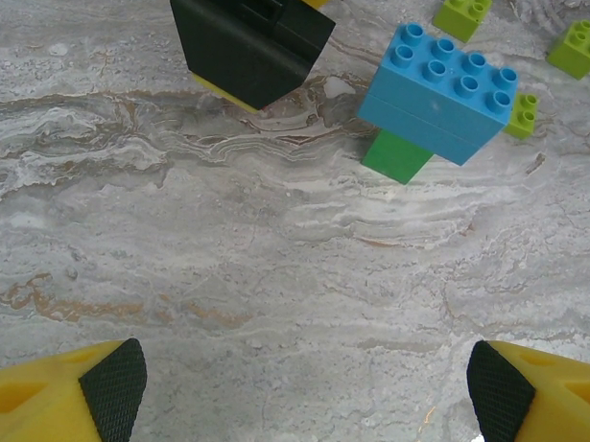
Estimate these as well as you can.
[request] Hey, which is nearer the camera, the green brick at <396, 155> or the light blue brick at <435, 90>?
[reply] light blue brick
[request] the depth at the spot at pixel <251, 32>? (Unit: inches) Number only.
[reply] 5.8
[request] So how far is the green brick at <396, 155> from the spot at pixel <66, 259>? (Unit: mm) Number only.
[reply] 187
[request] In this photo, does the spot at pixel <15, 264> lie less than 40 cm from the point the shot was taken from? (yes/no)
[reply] Yes.
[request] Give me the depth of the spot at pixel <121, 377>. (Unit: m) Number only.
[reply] 0.083
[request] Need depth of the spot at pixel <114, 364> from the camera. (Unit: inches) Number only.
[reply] 3.2
